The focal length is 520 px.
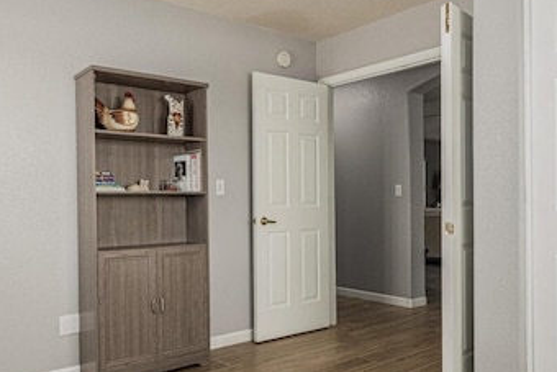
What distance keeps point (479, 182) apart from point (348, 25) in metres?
2.12

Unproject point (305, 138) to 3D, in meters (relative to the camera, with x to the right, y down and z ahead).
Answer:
(0.22, -0.40, 4.46)

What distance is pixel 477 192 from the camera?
2.70m

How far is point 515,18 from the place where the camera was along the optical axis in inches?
101

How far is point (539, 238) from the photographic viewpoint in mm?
2511

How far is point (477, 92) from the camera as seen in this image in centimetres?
270

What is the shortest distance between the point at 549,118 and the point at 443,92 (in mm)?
518

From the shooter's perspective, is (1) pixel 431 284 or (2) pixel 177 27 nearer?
(2) pixel 177 27

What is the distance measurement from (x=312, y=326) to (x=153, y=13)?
279cm

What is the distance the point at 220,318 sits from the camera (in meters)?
3.99

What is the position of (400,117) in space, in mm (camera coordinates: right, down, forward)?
(1265, -715, 5515)

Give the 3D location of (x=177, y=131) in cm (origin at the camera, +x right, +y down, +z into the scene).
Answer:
(-70, -37, 359)

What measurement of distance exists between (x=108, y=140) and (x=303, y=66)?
197 centimetres

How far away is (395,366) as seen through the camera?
3.50m

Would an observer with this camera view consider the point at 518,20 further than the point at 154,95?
No

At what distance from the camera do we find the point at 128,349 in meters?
3.13

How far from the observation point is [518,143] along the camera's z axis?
8.33 feet

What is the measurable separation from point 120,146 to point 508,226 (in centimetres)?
242

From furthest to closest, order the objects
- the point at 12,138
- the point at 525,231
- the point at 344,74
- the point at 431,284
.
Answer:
the point at 431,284 → the point at 344,74 → the point at 12,138 → the point at 525,231

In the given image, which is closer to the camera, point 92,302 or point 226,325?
point 92,302

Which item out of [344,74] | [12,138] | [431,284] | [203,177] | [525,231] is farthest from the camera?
[431,284]

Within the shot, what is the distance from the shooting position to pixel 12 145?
119 inches

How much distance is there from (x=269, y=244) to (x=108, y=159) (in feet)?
4.77
